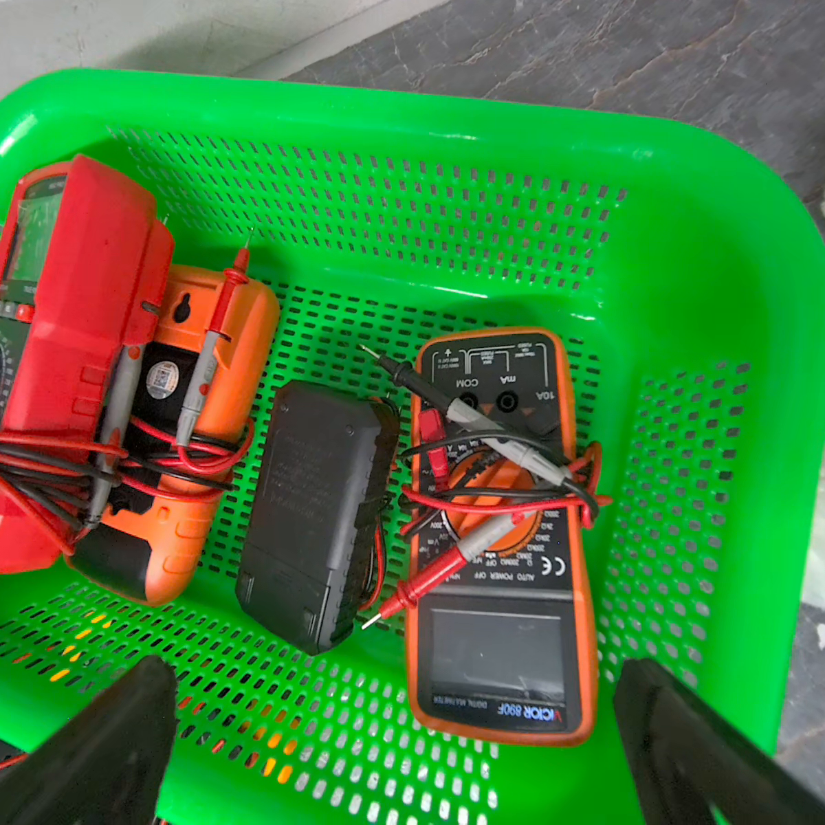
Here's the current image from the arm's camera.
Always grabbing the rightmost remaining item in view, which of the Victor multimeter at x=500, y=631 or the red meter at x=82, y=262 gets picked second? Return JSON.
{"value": "the red meter"}
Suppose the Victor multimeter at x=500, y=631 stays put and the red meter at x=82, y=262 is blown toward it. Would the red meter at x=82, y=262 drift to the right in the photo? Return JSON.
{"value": "yes"}
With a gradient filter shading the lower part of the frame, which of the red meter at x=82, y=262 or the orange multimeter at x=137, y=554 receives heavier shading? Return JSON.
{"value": "the orange multimeter"}
